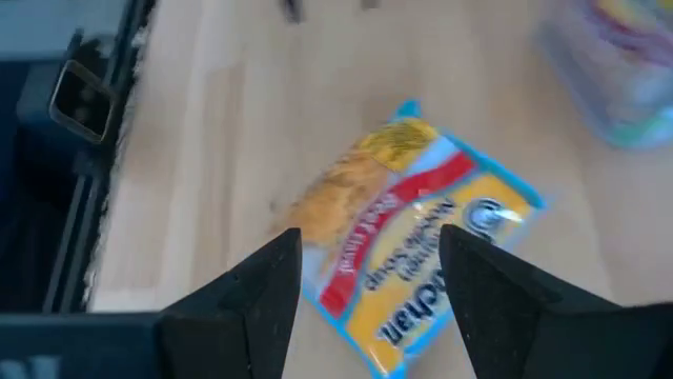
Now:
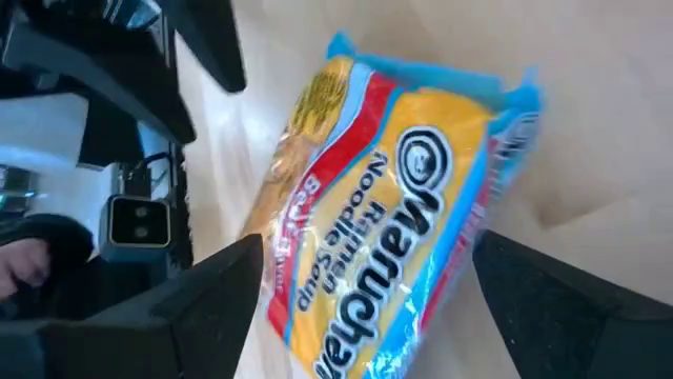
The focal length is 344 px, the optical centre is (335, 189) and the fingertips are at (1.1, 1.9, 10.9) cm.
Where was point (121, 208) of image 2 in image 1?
[69, 83]
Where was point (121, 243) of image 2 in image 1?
[63, 115]
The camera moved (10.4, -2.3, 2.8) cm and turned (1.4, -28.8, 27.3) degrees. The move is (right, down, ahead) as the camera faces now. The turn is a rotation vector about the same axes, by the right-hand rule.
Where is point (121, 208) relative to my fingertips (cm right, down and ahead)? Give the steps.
Same point in image 1: (69, 83)
Lens distortion: small
Without the rotation = (69, 83) rotated by (-1.4, 28.8, -27.3) degrees = (265, 183)
Disparity in x = 265 - 121 = 144 px
Pixels from centre = 265 - 335 = -70 px
Depth = (focal length * move right - pixels from centre * move ahead) / disparity = (344 * 10.4 - (-70) * 2.8) / 144 = (3577.6 - (-196)) / 144 = 3773.6 / 144 = 26.2 cm
Right of the camera ~ -16.5 cm
Down from the camera ~ 1.5 cm
Offset = (right, down, depth) - fingertips = (-16.5, 1.5, 26.2) - (1.1, 1.9, 10.9) = (-17.6, -0.4, 15.3) cm
Between the fingers? no
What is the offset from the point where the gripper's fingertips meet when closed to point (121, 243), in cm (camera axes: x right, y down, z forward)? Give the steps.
Same point in image 1: (63, 115)
Lens distortion: small
Without the rotation = (63, 115) rotated by (-1.4, 28.8, -27.3) degrees = (272, 207)
Disparity in x = 272 - 121 = 151 px
Pixels from centre = 272 - 335 = -63 px
Depth = (focal length * move right - pixels from centre * move ahead) / disparity = (344 * 10.4 - (-63) * 2.8) / 151 = (3577.6 - (-176.4)) / 151 = 3754 / 151 = 24.9 cm
Right of the camera ~ -15.7 cm
Down from the camera ~ 4.0 cm
Offset = (right, down, depth) - fingertips = (-15.7, 4.0, 24.9) - (1.1, 1.9, 10.9) = (-16.8, 2.1, 14.0) cm
Between the fingers? no
